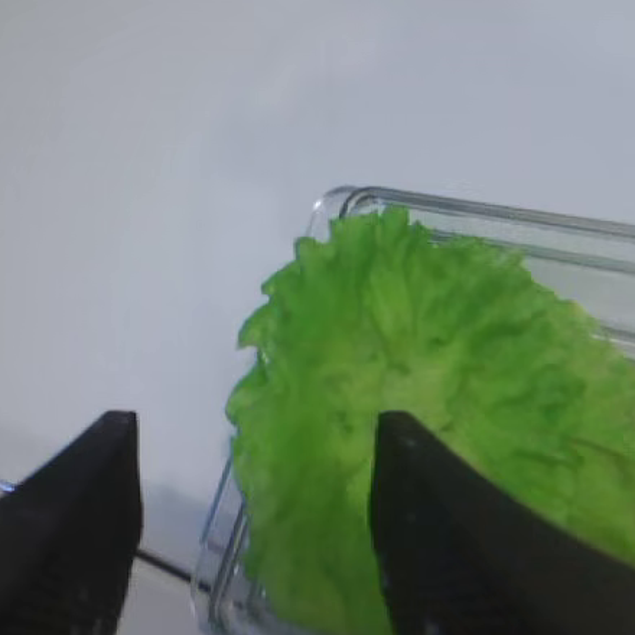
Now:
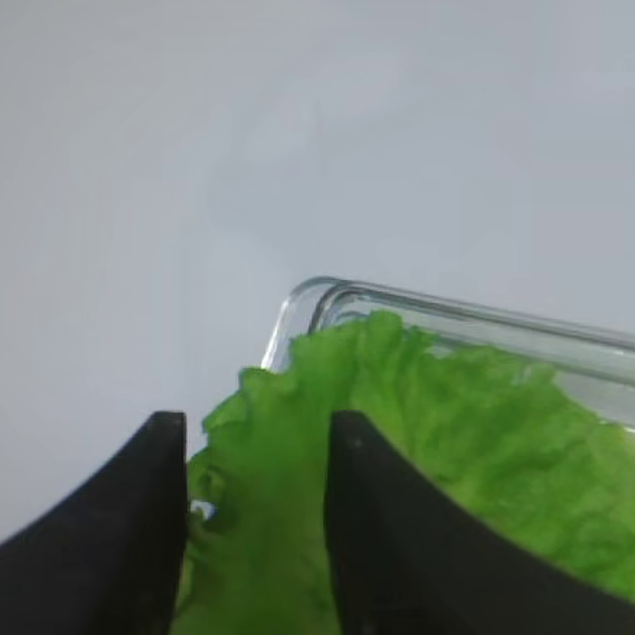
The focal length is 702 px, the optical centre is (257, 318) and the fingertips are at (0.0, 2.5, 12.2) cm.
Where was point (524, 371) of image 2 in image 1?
[500, 257]
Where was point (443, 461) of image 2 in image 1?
[438, 326]
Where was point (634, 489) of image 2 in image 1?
[582, 349]
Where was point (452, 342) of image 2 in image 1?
[446, 234]
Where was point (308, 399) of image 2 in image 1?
[341, 267]
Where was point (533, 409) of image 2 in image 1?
[506, 287]
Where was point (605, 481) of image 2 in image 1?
[560, 342]
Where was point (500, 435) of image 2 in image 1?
[481, 307]
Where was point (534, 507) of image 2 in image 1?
[506, 362]
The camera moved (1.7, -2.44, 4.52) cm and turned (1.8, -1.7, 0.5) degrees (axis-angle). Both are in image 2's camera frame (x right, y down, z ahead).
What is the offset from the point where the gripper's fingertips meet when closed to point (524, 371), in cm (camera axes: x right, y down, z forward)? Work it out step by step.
Match in image 1: (500, 257)
Lens distortion: small
Corrected for the turn = (500, 257) rotated by (-1.8, 1.7, -0.5) degrees = (523, 276)
Shift in y = 276 − 371 = -95 px
Pixels from centre = 276 − 318 = -42 px
Depth = (focal length × move down − pixels from centre × move ahead) / shift = (702 × (-2.44) − (-42) × 4.52) / (-95) = (-1712.88 − (-189.84)) / (-95) = -1523.04 / (-95) = 16.0 cm
Right of the camera = (x − centre x) × depth / focal length = (524 − 257) × 16.0 / 702 = 6.1 cm
Down from the camera = (y − centre y) × depth / focal length = (371 − 318) × 16.0 / 702 = 1.2 cm
Offset = (right, down, depth) − fingertips = (6.1, 1.2, 16.0) − (0.0, 2.5, 12.2) = (6.1, -1.3, 3.8) cm
Between the fingers? no
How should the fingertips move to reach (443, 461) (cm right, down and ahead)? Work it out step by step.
Match in image 1: (438, 326)
Lens distortion: small
Corrected for the turn = (438, 326) rotated by (-1.8, 1.7, -0.5) degrees = (461, 347)
Shift in y = 347 − 461 = -114 px
Pixels from centre = 347 − 318 = 29 px
Depth = (focal length × move down − pixels from centre × move ahead) / shift = (702 × (-2.44) − 29 × 4.52) / (-114) = (-1712.88 − 131.08) / (-114) = -1843.96 / (-114) = 16.2 cm
Right of the camera = (x − centre x) × depth / focal length = (443 − 257) × 16.2 / 702 = 4.3 cm
Down from the camera = (y − centre y) × depth / focal length = (461 − 318) × 16.2 / 702 = 3.3 cm
Offset = (right, down, depth) − fingertips = (4.3, 3.3, 16.2) − (0.0, 2.5, 12.2) = (4.3, 0.8, 4.0) cm
Between the fingers? no
